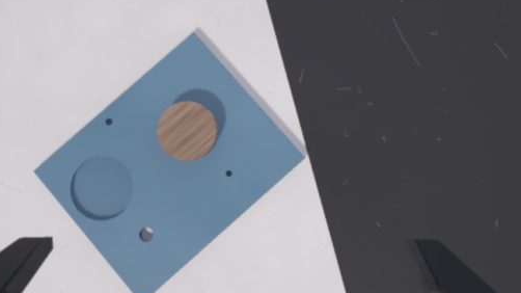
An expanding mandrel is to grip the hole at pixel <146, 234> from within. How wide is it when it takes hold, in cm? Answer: 1.1
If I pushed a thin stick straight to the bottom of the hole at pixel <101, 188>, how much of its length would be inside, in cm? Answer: 0.5
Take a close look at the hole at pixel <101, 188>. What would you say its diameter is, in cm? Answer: 4.8
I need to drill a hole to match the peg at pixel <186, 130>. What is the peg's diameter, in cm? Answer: 4.4
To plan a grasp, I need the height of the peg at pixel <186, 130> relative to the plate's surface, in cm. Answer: 1.5
